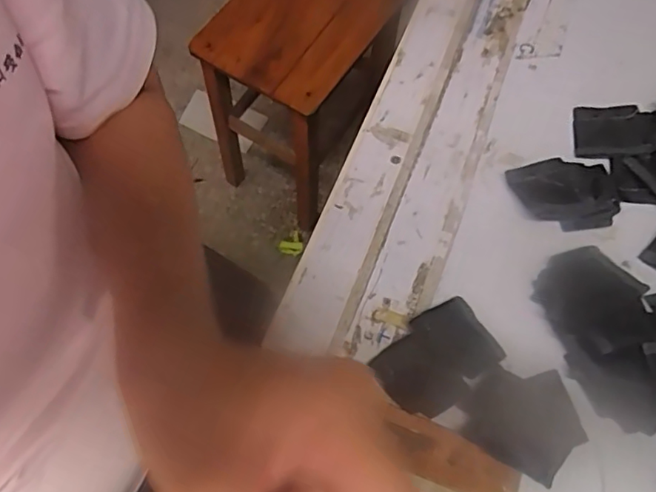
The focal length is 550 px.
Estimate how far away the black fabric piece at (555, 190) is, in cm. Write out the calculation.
Opposite edges: (512, 193), (617, 193)
Actual span ≈ 8.0 cm
Apparent span = 617 - 512 = 105 px
Distance from the camera = focal length × actual span / apparent span = 550 × 8.0 / 105 = 41.9 cm
